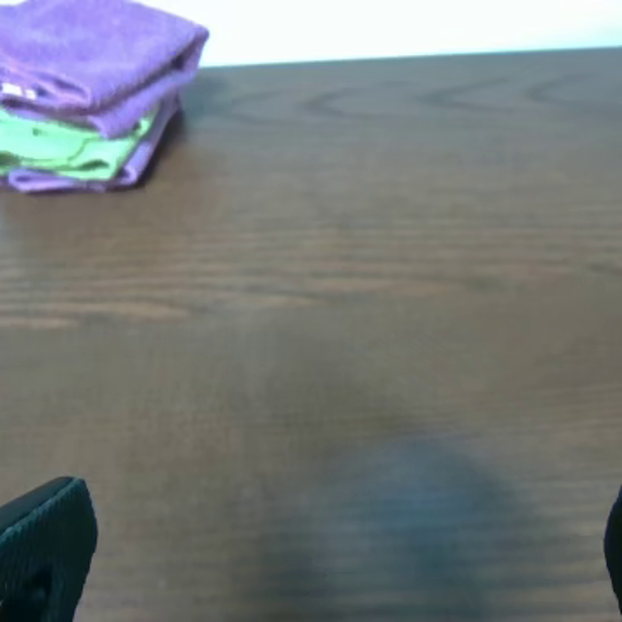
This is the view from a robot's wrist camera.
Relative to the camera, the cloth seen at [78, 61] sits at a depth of 37.5 centimetres.
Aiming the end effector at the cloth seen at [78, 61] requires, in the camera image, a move up.
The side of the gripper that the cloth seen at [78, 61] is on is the left.
